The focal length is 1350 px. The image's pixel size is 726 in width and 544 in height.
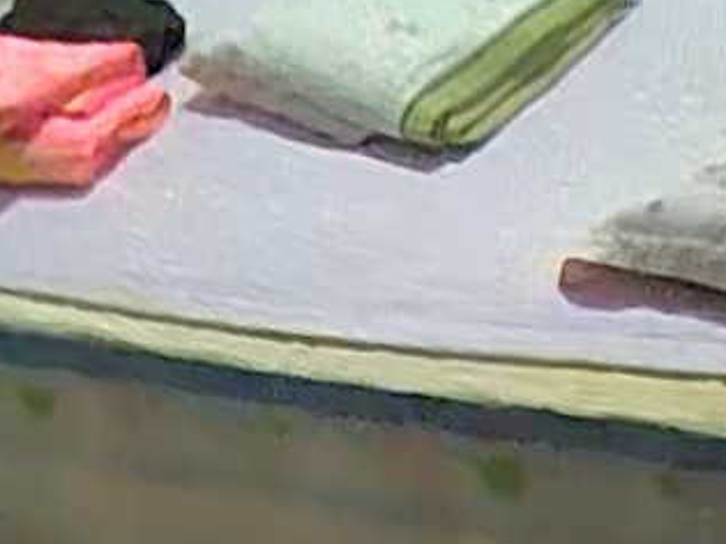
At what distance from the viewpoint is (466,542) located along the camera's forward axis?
126.9 centimetres

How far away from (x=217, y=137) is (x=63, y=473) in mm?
426

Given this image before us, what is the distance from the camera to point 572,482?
47.51 inches

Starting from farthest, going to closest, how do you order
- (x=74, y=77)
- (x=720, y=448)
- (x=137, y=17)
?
(x=137, y=17), (x=74, y=77), (x=720, y=448)

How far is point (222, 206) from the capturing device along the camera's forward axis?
1533 mm

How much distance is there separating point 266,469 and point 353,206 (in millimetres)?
326

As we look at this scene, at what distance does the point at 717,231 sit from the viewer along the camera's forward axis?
1149 mm

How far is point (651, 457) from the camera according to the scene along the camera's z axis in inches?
45.83

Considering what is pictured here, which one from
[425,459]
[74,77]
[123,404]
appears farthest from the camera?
[74,77]

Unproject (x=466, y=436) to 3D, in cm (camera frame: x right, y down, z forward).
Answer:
(9.4, 14.9, 121.6)

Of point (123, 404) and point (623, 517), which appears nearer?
point (623, 517)

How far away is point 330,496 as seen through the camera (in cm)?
131.2

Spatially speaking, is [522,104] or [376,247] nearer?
[376,247]

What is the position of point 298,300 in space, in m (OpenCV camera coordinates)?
(-0.063, 0.029, 1.348)

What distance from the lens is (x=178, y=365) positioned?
4.353 ft

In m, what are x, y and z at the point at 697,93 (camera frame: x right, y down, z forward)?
(0.394, -0.211, 1.572)

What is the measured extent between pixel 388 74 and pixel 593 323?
0.485 m

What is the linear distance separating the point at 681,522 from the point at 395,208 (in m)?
0.473

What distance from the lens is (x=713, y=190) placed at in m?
1.182

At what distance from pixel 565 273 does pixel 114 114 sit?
54.9 cm

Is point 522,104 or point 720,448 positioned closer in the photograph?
point 720,448

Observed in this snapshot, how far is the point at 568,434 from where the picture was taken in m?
1.187

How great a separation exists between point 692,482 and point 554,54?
59.2cm
